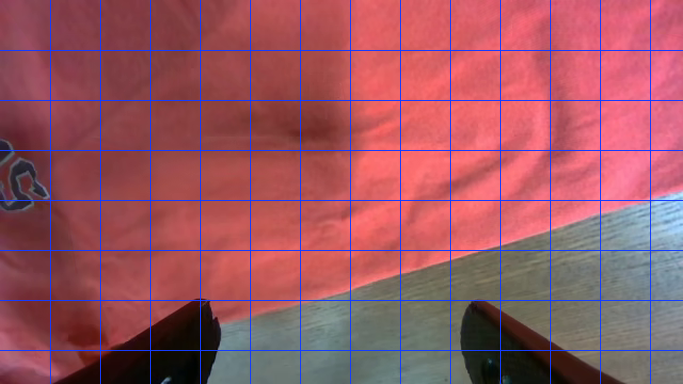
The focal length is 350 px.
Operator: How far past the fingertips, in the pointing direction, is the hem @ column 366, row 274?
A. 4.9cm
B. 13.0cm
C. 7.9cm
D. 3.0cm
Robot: C
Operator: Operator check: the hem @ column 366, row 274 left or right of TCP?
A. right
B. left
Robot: A
